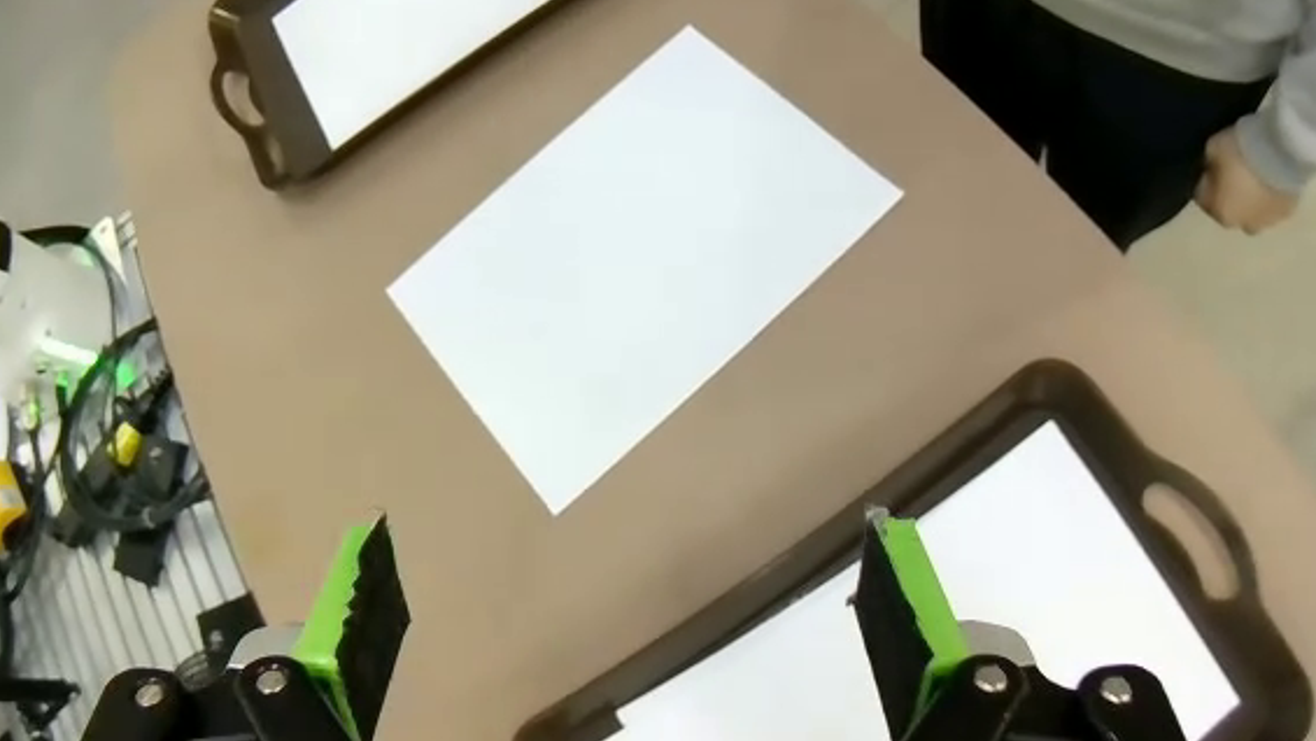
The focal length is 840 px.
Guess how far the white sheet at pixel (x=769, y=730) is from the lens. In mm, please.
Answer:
414
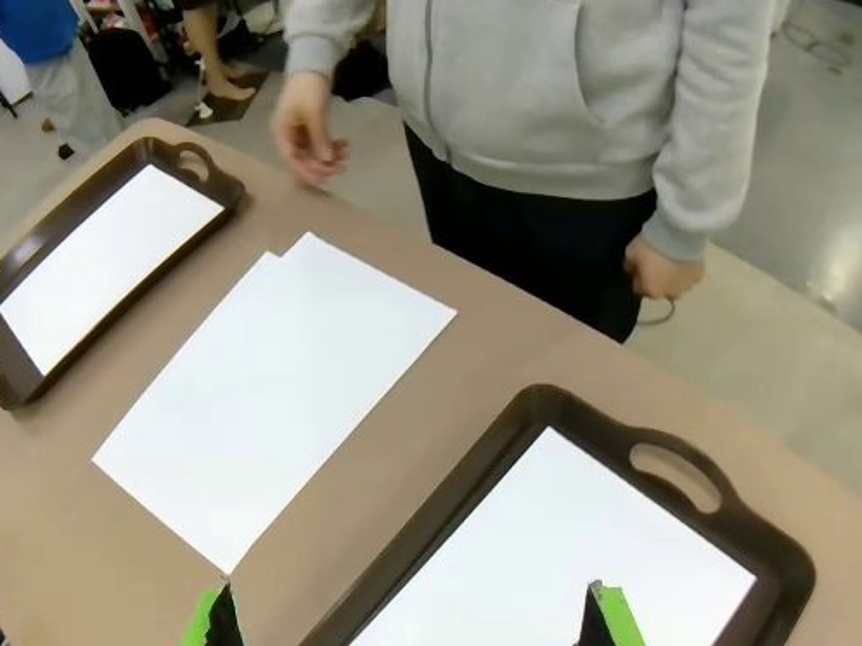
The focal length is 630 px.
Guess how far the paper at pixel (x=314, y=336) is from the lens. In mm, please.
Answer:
602
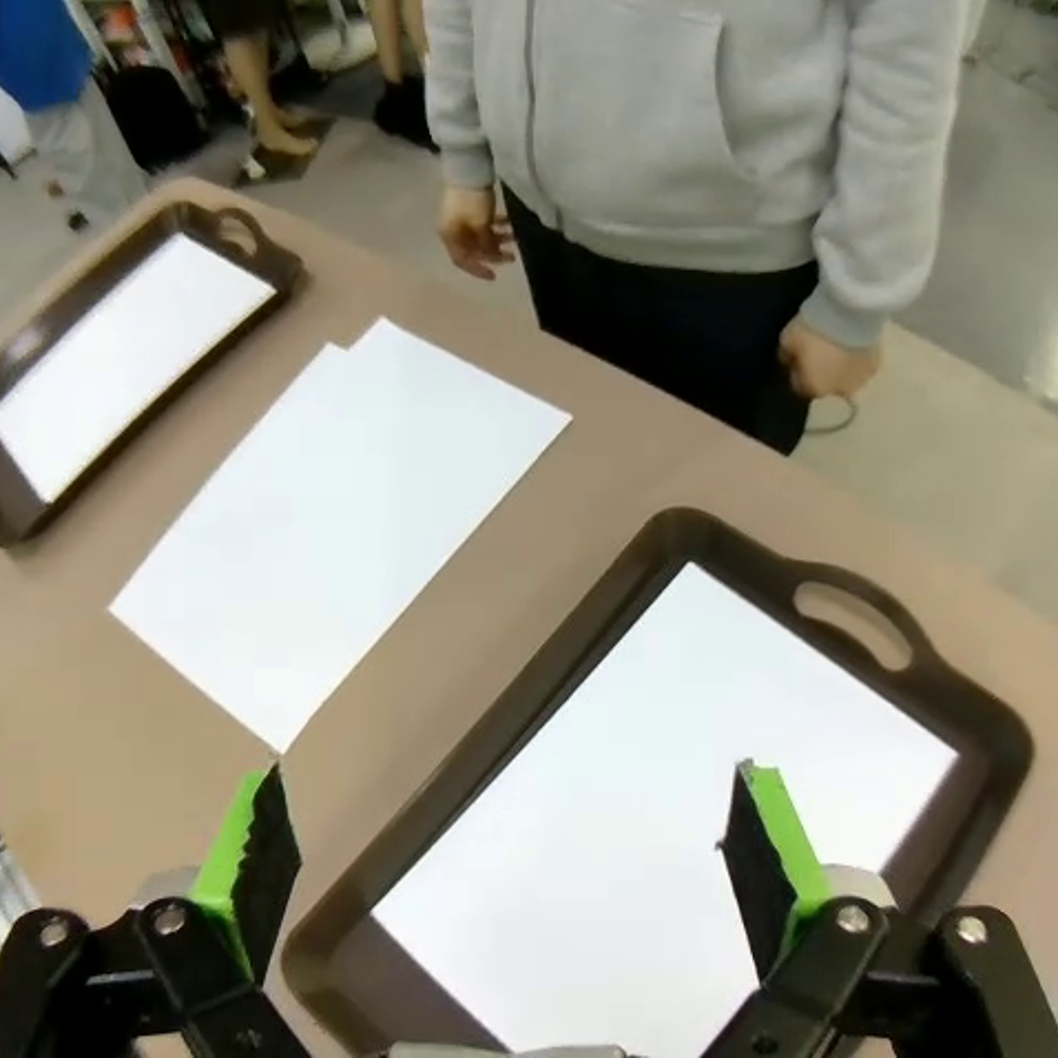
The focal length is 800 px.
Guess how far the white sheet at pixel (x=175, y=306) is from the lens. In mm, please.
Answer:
740
